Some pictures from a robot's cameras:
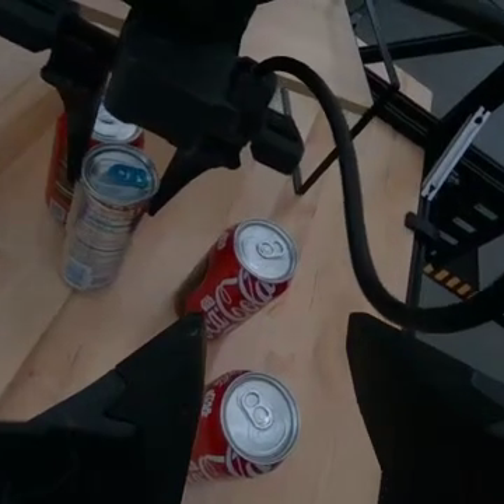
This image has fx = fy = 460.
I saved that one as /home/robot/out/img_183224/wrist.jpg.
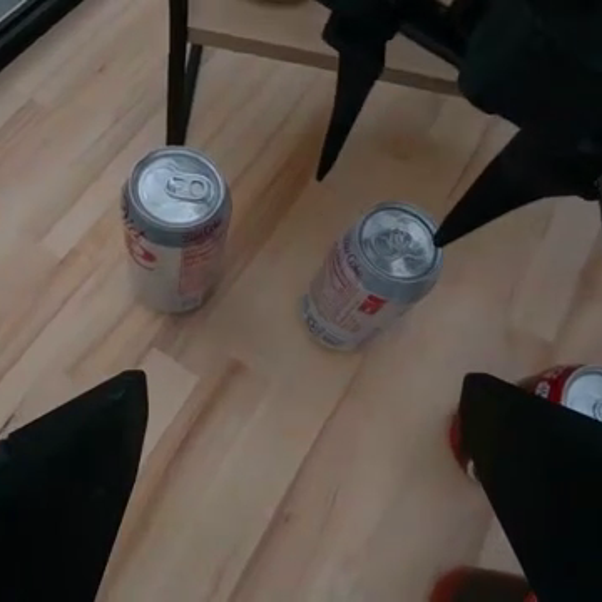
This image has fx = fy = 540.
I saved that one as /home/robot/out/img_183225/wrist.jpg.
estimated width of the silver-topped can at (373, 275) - 5.8 centimeters
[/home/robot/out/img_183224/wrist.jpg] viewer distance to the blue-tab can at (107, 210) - 28.9 centimeters
